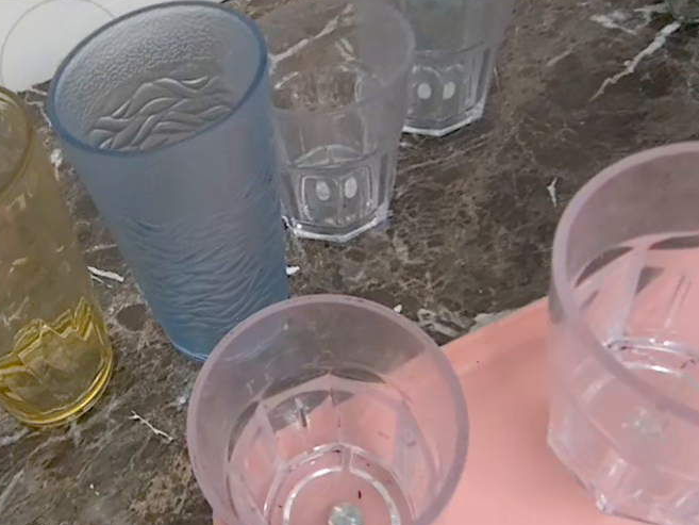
Question: How far into the scene is pixel 594,375, counting from the camera? (Unit: cm) Leave out the unit.
Answer: 22.0

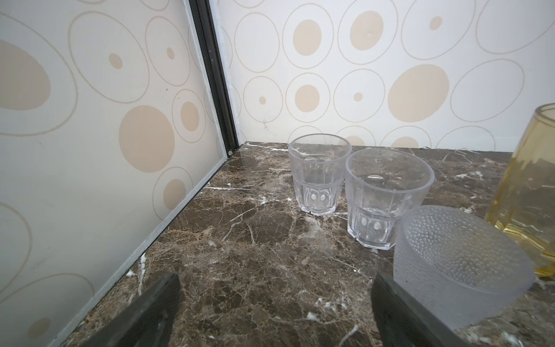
Question: How far into the scene is pixel 327,305, counting from the camera? (Unit: cm) Leave out the unit.
Answer: 19.0

